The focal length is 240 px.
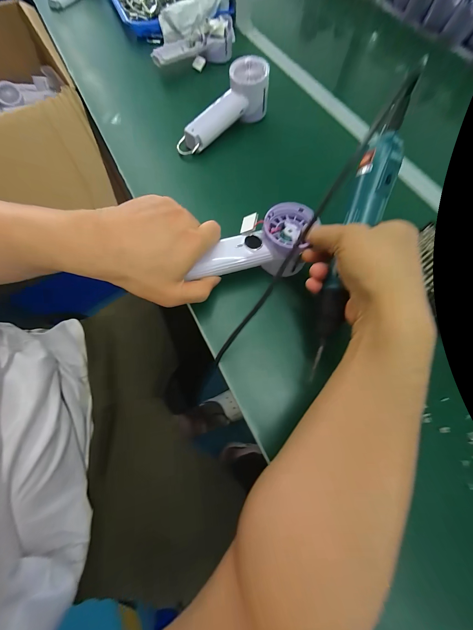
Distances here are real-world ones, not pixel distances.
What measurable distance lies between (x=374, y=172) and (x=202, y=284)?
194mm

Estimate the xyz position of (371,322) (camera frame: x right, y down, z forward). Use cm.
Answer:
(10.1, 0.5, 17.9)

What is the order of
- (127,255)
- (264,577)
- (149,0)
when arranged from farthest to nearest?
(149,0)
(127,255)
(264,577)

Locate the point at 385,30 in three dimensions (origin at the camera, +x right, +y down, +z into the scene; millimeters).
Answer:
(451, -864, 727)

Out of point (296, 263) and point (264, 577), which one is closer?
point (264, 577)

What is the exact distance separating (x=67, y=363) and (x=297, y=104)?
61.6 cm

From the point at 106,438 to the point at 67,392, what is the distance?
0.11 meters

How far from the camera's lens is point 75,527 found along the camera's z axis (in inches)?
10.26

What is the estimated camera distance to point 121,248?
0.675ft

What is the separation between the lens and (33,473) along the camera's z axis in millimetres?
241

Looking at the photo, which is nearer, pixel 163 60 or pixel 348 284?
pixel 348 284

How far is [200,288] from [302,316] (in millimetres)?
122

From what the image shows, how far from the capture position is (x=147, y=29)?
0.53 metres

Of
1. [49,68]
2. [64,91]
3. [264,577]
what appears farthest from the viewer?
[49,68]

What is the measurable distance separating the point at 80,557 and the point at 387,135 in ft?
1.77

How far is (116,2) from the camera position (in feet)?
1.83

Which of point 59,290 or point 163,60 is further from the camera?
point 59,290

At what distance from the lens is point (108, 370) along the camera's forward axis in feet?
1.48

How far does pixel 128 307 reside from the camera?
48.1cm

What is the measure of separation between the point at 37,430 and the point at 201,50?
712 millimetres

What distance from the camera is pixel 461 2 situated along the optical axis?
560 mm

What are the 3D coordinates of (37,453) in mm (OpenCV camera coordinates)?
(-208, 144, 250)

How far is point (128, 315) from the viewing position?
481mm
